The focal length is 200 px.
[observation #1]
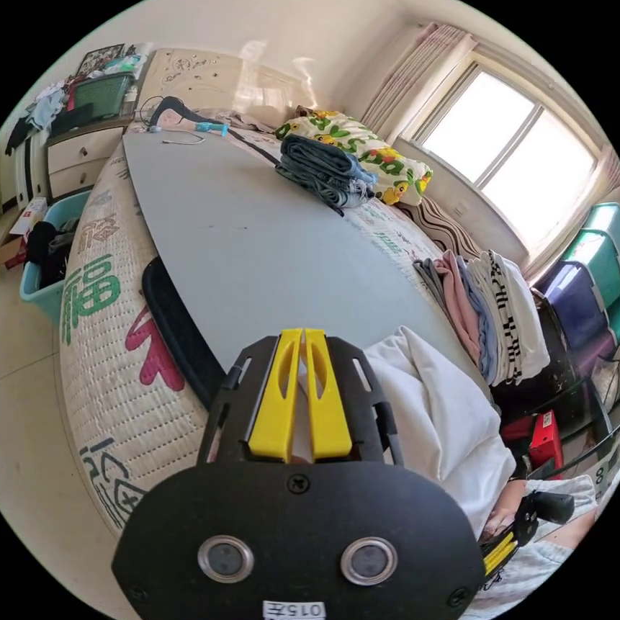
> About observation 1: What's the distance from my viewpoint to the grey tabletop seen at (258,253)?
I'd estimate 298 mm.
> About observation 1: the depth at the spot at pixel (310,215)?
That's 481 mm.
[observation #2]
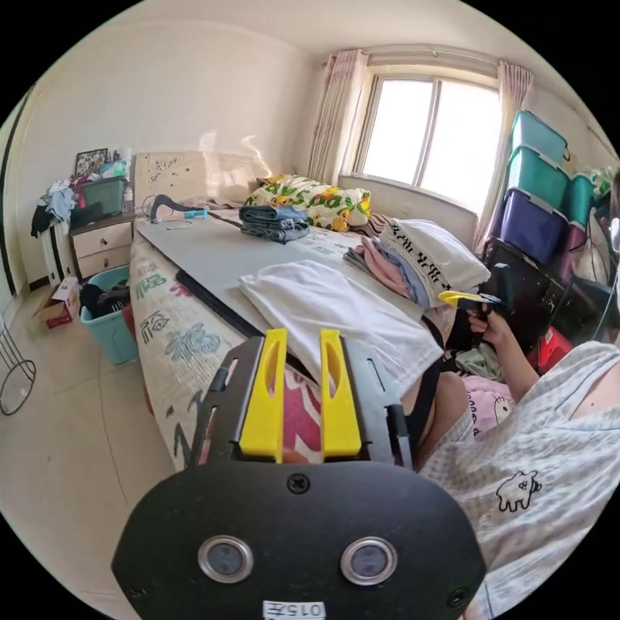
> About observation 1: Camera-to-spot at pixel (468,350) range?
Roughly 495 mm.
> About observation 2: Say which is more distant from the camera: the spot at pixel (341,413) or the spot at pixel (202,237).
The spot at pixel (202,237).
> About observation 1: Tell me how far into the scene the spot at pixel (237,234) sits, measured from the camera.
Depth: 306 mm.
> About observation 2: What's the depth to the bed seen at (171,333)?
Approximately 329 mm.
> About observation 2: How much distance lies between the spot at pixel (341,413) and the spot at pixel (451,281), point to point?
~742 mm
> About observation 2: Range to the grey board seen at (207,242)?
814 mm.
